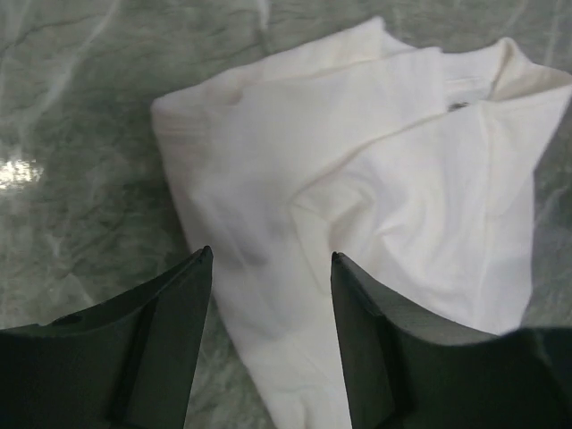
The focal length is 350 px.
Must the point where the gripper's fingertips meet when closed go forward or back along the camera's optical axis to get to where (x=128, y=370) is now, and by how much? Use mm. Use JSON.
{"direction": "back", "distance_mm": 76}

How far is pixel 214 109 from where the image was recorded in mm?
175

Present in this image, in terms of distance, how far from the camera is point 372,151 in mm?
229

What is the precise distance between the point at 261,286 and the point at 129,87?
12.4 centimetres

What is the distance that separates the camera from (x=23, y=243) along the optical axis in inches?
5.68

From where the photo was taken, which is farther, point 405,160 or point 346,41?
point 405,160

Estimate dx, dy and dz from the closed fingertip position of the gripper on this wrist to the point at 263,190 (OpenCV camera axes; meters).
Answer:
(-0.006, -0.032, 0.047)

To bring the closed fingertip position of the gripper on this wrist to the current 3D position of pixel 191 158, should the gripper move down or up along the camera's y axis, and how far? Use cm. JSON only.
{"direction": "up", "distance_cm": 4.7}

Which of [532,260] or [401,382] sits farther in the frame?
[532,260]

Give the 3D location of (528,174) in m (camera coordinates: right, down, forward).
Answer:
(0.235, -0.041, 0.334)

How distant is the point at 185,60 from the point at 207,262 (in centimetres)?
9.8

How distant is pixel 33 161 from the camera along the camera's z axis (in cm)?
14.2

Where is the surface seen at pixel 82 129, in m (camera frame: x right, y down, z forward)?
(-0.087, -0.038, 0.149)

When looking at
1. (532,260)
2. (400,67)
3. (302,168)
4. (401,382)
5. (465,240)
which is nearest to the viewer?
(401,382)

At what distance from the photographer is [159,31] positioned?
6.25 inches

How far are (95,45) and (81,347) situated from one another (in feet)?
0.456

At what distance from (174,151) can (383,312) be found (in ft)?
0.419

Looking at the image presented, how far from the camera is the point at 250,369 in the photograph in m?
0.210

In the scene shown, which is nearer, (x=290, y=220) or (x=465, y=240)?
(x=290, y=220)

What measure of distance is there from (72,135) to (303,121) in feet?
0.381

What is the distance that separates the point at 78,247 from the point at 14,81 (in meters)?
0.070

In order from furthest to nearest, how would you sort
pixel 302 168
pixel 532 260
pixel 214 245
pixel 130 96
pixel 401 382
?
pixel 532 260
pixel 302 168
pixel 214 245
pixel 130 96
pixel 401 382

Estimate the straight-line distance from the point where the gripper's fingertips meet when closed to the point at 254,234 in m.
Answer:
0.049

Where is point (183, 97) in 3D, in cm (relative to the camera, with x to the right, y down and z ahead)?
(-4.9, -5.7, 16.8)

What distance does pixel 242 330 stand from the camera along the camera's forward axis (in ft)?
0.667

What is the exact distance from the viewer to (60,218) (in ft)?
0.491

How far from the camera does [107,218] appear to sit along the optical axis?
0.522 feet
